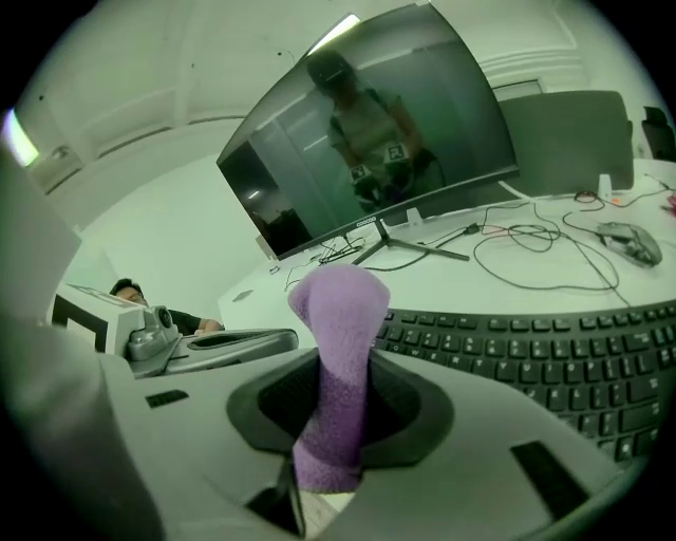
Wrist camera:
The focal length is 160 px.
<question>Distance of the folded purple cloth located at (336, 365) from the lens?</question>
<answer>Roughly 65 millimeters.</answer>
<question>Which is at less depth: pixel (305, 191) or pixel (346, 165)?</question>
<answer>Pixel (346, 165) is nearer.</answer>
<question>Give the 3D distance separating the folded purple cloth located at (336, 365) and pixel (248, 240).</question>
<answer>Estimated: 2392 millimeters.</answer>
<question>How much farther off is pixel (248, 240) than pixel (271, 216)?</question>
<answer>I'd say 1626 millimeters.</answer>
